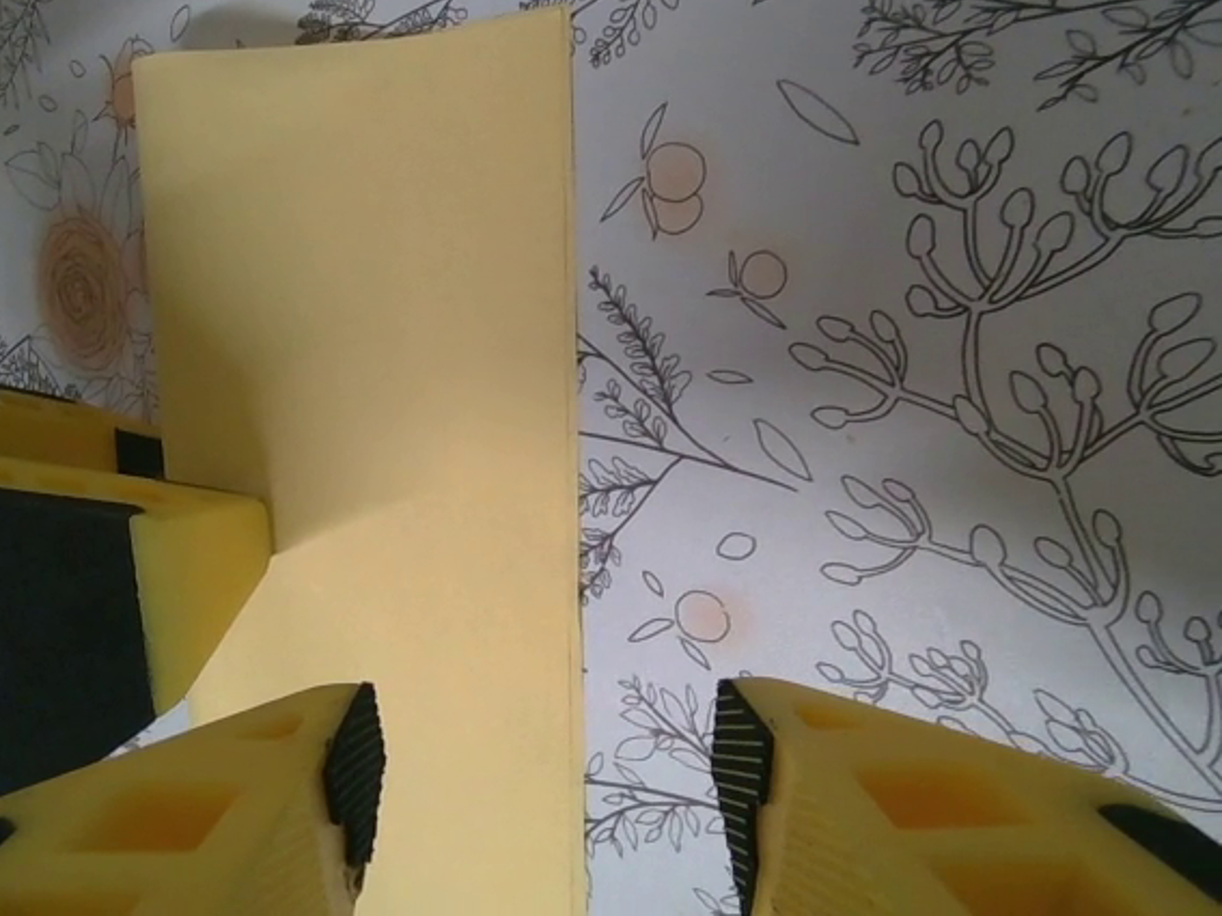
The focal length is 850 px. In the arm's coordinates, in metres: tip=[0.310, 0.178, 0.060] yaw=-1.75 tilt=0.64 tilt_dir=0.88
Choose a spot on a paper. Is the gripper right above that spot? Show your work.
Paper: at (356, 203)
Spot straight below the gripper: (710, 584)
Gap right in the picture: about -0.068 m
Gap up in the picture: about 0.063 m
Picture right, in the arm's axes = (cos(yaw), sin(yaw)) = (cos(-1.75), sin(-1.75)) = (-0.178, -0.984)
Picture up, in the arm's axes = (-sin(yaw), cos(yaw)) = (0.984, -0.178)
Move = gap right * picture right + gap up * picture up = -0.068 * (-0.178, -0.984) + 0.063 * (0.984, -0.178) = (0.074, 0.056) m
New position = tip + move = (0.310, 0.178) + (0.074, 0.056) = (0.384, 0.234) m
Length of the move = sqrt(0.074^2 + 0.056^2) = 0.093 m
Lined up (within 0.02 m)? 0.093 >= 0.02, so no
